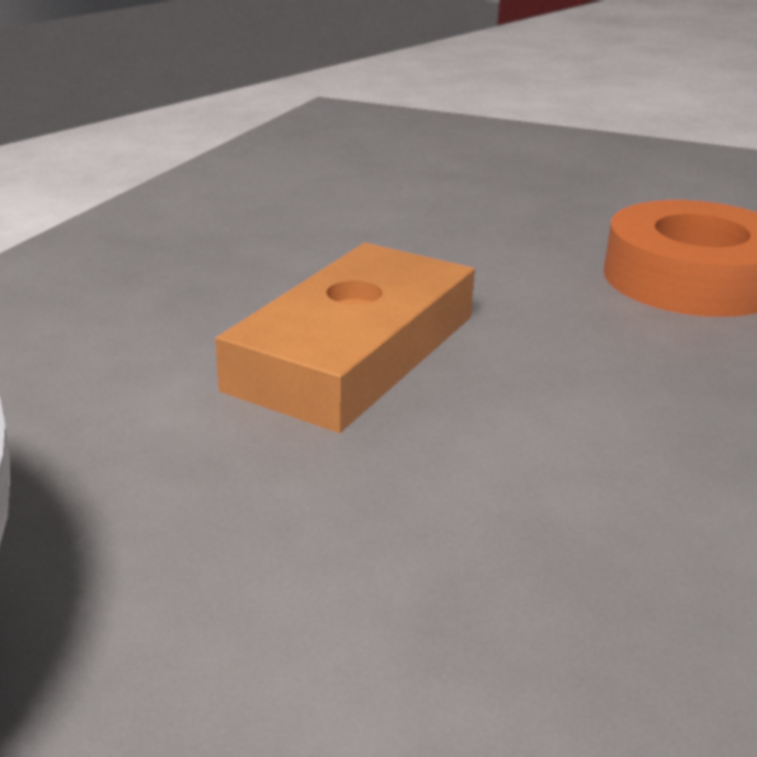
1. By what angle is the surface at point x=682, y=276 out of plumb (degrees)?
about 0°
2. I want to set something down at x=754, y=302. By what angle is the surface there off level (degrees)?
about 90°
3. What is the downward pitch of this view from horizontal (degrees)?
about 30°
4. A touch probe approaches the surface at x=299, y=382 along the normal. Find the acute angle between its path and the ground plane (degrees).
about 0°
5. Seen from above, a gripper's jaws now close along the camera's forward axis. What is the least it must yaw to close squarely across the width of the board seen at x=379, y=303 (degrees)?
about 60°
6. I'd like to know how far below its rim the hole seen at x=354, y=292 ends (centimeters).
about 0.7 cm
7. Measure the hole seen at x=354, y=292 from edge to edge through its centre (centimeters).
about 1.8 cm
